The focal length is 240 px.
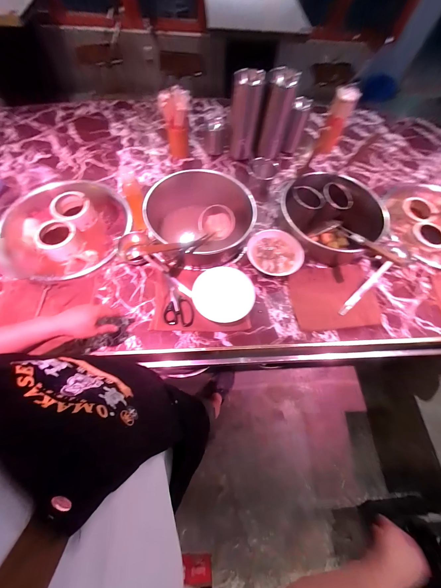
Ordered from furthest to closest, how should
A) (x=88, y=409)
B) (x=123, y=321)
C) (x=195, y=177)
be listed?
(x=195, y=177), (x=123, y=321), (x=88, y=409)

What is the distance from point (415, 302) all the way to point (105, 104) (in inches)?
62.36

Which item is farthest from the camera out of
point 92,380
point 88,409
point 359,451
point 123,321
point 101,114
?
point 359,451

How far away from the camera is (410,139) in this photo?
3.829ft

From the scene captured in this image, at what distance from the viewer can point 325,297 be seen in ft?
2.530

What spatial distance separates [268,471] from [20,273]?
1408 millimetres

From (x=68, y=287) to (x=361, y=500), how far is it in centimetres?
162.3

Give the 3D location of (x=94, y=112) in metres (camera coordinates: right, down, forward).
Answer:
(-0.605, -0.874, 1.137)

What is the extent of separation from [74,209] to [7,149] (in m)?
0.463

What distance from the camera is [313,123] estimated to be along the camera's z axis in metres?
1.151

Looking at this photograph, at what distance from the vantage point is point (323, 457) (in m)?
1.266

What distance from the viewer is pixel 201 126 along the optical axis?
1093 mm

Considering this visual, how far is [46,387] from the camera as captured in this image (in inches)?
10.77

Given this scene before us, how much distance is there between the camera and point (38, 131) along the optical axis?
1.088m

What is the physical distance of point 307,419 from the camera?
132.5cm

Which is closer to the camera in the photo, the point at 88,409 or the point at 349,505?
the point at 88,409

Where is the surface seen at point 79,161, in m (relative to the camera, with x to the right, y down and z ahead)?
(-0.589, -0.553, 0.984)

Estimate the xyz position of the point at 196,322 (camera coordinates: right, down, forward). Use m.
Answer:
(-0.072, 0.083, 0.695)

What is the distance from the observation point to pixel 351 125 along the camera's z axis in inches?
46.49

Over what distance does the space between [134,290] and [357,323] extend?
2.311 feet

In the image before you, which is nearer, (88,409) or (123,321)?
(88,409)

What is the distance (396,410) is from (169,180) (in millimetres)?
1749
